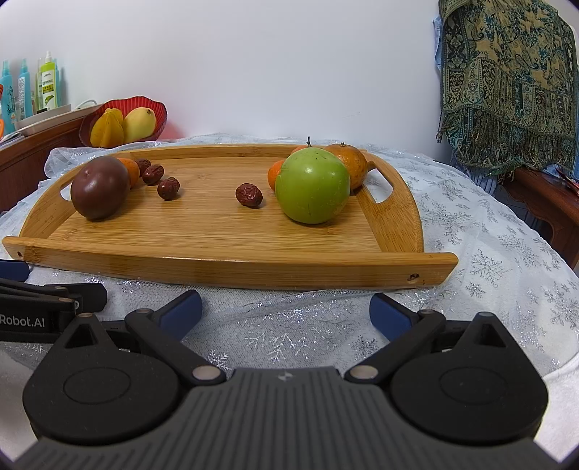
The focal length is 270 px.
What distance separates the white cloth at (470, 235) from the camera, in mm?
226 millimeters.
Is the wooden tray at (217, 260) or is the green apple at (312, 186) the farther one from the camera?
The green apple.
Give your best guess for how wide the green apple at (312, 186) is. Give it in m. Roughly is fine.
0.06 meters.
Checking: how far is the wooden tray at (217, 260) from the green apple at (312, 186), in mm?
85 millimeters.
